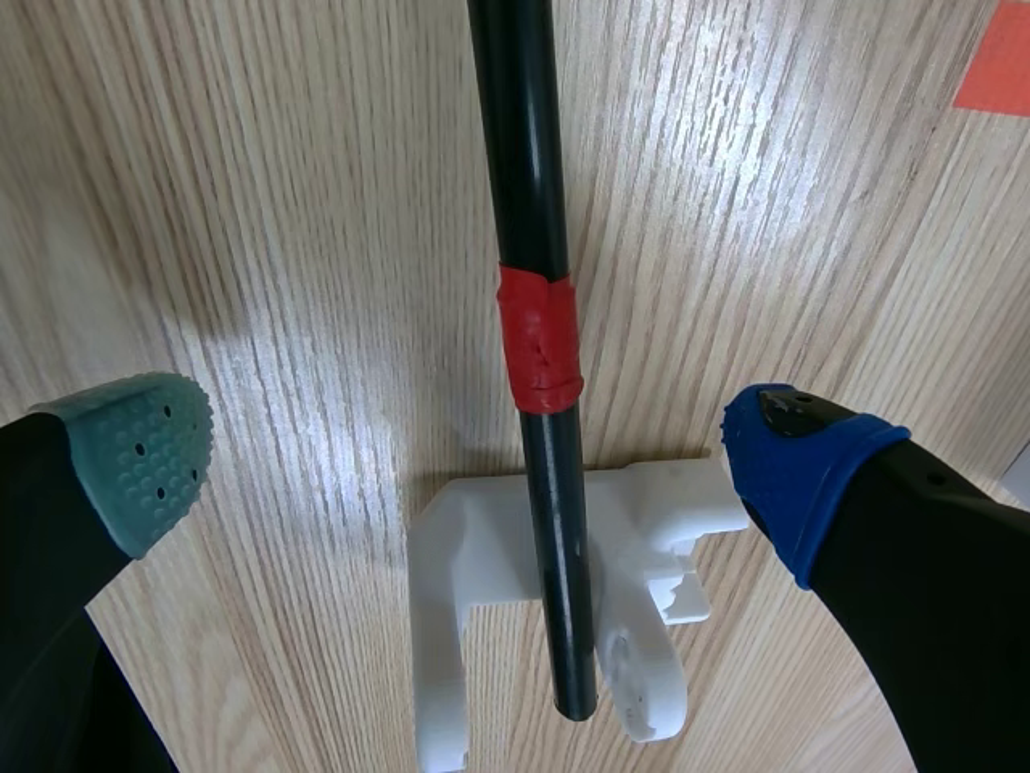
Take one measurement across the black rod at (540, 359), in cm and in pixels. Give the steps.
Actual span ≈ 1.2 cm
Edges: (507, 362), (576, 356)
Span in pixels = √((576 - 507)² + (362 - 356)²) = 69 px
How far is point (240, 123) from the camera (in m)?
0.105
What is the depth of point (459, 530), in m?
0.157
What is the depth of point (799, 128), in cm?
12.2
